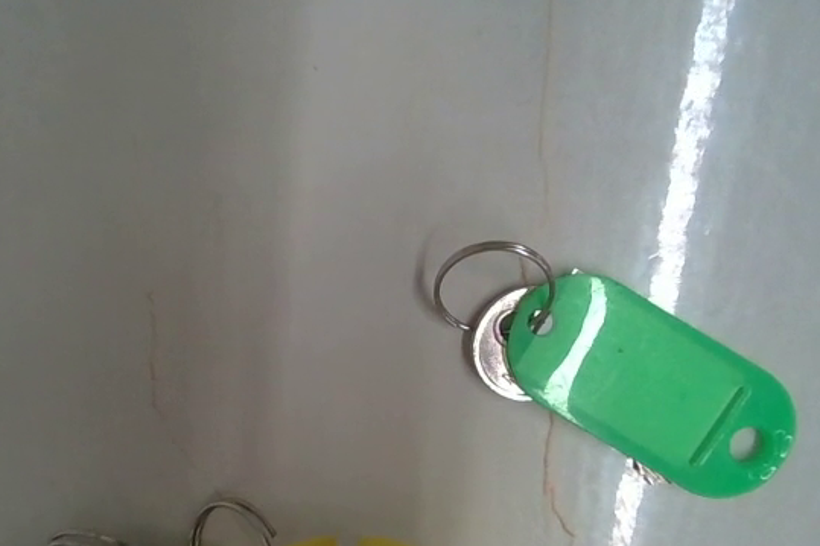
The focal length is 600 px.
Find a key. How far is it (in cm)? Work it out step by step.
Pixel: (648, 385)
Opposite edges: (440, 269), (777, 466)
Apparent size = √((777 - 440)² + (466 - 269)²) = 390 px
Physical size ≈ 6.2 cm
Distance = focal length × physical size / apparent size = 600 × 6.2 / 390 = 9.5 cm
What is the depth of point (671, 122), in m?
0.088
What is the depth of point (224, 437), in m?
0.104
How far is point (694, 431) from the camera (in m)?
0.093
